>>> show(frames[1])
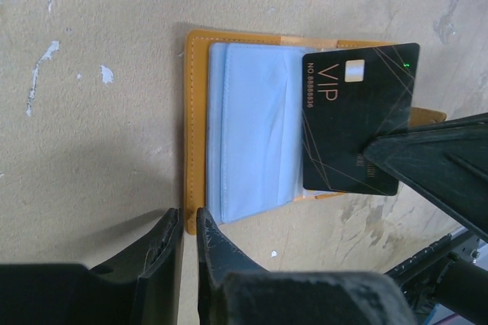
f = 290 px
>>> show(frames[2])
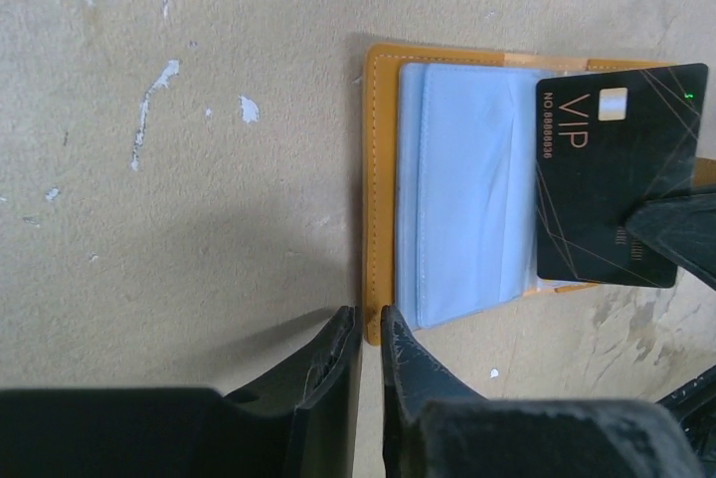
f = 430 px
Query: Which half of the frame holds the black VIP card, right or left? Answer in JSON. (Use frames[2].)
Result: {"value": "right"}
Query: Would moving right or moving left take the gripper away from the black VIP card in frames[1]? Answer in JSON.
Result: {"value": "left"}
